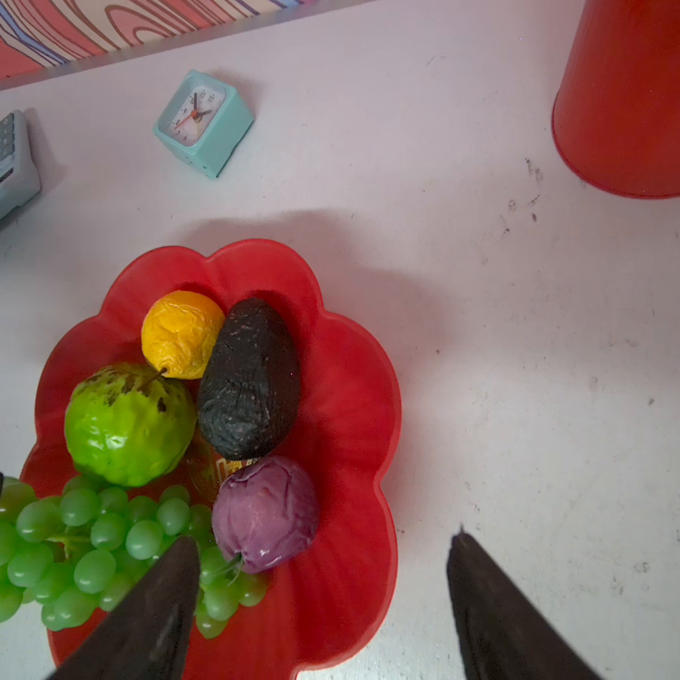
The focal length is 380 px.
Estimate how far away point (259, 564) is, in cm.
18.8
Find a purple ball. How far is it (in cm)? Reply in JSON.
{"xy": [267, 501], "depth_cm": 19.3}
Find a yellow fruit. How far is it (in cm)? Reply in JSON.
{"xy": [183, 319], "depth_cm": 22.7}
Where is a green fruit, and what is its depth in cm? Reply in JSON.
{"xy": [131, 416], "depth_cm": 21.1}
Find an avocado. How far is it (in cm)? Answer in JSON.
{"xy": [248, 395], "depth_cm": 20.4}
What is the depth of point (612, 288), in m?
0.211
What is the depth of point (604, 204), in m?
0.221
